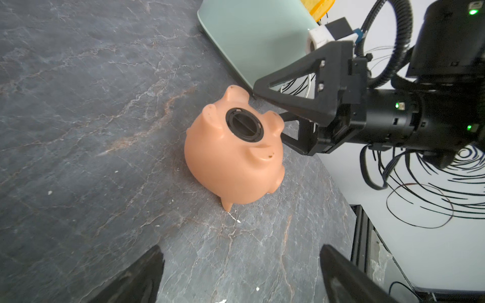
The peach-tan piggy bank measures 0.110 m across.
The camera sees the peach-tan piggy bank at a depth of 0.156 m.
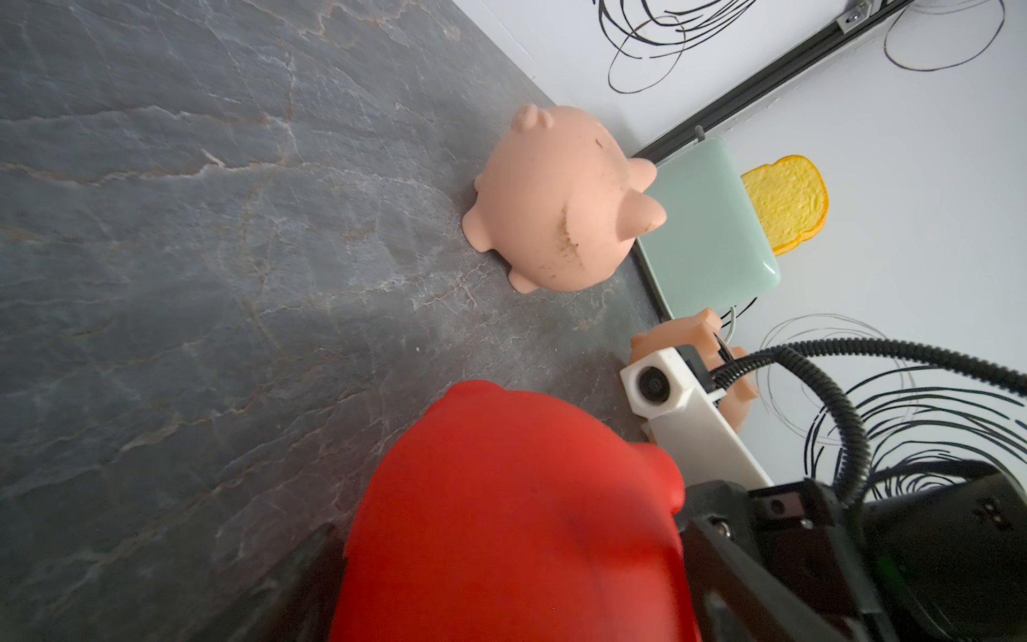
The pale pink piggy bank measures 0.105 m across.
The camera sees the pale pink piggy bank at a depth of 0.210 m.
